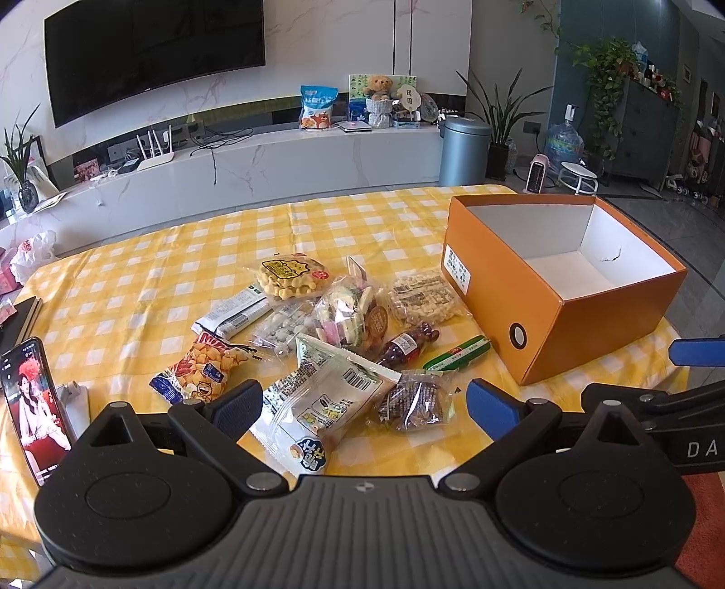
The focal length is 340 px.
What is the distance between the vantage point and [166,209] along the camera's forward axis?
1.422 metres

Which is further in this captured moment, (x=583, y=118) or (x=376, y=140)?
(x=583, y=118)

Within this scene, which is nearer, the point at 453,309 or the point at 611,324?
the point at 611,324

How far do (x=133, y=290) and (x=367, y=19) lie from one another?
1.718 m

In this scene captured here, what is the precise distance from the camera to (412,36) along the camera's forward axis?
139.5 cm

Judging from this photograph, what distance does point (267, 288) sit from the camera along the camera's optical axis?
1.299 feet

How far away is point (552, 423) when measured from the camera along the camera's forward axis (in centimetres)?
8.1

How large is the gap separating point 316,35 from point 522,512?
1.885 m

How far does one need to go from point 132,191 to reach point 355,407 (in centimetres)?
166.9

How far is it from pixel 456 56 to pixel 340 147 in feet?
3.065

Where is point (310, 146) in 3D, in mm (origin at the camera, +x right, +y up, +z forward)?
(-257, 751, 1471)

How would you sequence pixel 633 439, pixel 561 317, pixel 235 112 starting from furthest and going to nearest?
1. pixel 235 112
2. pixel 561 317
3. pixel 633 439

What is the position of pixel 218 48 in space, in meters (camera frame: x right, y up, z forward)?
(-0.686, 1.198, 1.136)

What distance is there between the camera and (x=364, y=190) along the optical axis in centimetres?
169.8

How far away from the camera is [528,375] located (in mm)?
293

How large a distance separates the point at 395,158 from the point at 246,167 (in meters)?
0.748

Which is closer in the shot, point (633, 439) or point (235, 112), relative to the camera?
point (633, 439)

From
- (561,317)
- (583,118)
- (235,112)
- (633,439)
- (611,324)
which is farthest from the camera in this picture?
(583,118)

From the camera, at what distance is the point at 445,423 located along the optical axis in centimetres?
28.1

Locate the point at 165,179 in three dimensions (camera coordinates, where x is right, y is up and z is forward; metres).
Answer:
(-0.953, 0.594, 1.334)

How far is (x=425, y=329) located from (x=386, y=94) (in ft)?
5.351

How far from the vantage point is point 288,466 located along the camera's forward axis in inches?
9.66

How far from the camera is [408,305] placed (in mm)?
379
